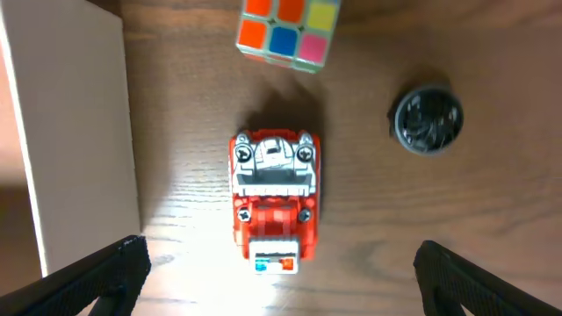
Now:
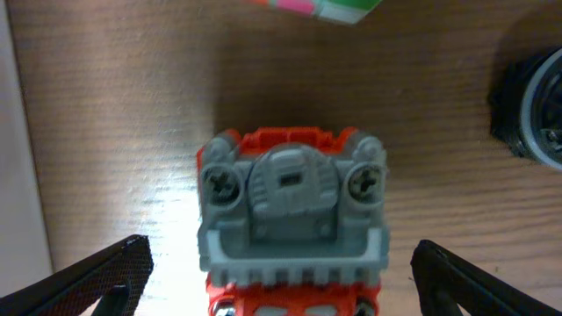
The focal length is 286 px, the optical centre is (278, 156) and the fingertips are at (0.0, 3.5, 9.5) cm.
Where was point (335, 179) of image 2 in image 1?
[292, 151]
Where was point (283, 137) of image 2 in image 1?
[271, 133]
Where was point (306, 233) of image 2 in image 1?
[279, 175]
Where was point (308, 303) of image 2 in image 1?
[279, 205]
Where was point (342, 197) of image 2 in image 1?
[295, 159]
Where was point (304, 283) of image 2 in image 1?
[278, 195]
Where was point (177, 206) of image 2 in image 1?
[212, 172]
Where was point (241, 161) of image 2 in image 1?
[252, 144]
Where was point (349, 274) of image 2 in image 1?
[296, 191]
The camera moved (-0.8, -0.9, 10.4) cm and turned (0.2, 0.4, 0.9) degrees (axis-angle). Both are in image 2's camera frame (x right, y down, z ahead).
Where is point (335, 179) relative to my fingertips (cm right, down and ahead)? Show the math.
Match in image 1: (292, 151)
Lens distortion: small
With the camera's turn undone = (292, 151) rotated by (-0.2, -0.4, -0.9) degrees = (290, 152)
Shift in x = 290 - 335 = -45 px
Pixels from centre = 290 - 278 = 12 px
Depth = (focal length * move right - pixels from centre * move ahead) / shift = (286 * (-0.8) - 12 * 10.4) / (-45) = (-228.8 - 124.8) / (-45) = -353.6 / (-45) = 7.9 cm
Right of the camera = (x - centre x) * depth / focal length = (335 - 278) * 7.9 / 286 = 1.6 cm
Down from the camera = (y - centre y) * depth / focal length = (179 - 156) * 7.9 / 286 = 0.6 cm
Offset = (right, down, depth) - fingertips = (1.6, 0.6, 7.9) - (0.0, 3.5, 9.5) = (1.6, -2.9, -1.6) cm
Between the fingers? no
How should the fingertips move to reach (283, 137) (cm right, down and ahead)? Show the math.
Match in image 1: (271, 133)
Lens distortion: small
With the camera's turn undone = (271, 133) rotated by (-0.2, -0.4, -0.9) degrees = (269, 134)
Shift in x = 269 - 283 = -14 px
Pixels from centre = 269 - 278 = -9 px
Depth = (focal length * move right - pixels from centre * move ahead) / shift = (286 * (-0.8) - (-9) * 10.4) / (-14) = (-228.8 - (-93.6)) / (-14) = -135.2 / (-14) = 9.7 cm
Right of the camera = (x - centre x) * depth / focal length = (283 - 278) * 9.7 / 286 = 0.2 cm
Down from the camera = (y - centre y) * depth / focal length = (137 - 156) * 9.7 / 286 = -0.6 cm
Offset = (right, down, depth) - fingertips = (0.2, -0.6, 9.7) - (0.0, 3.5, 9.5) = (0.2, -4.1, 0.2) cm
Between the fingers? no
